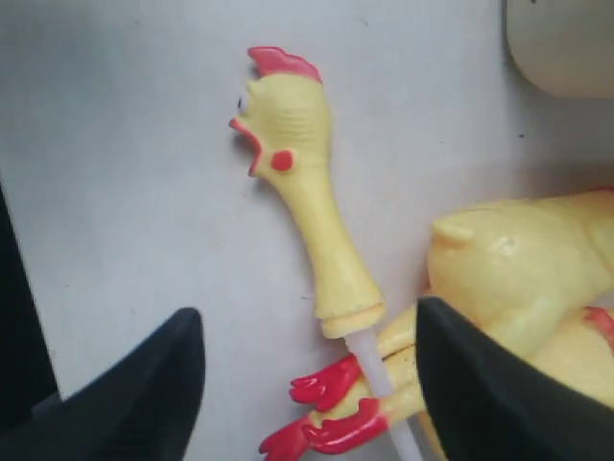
* **range to the chicken near 519,264 from gripper tips:** 0.16 m
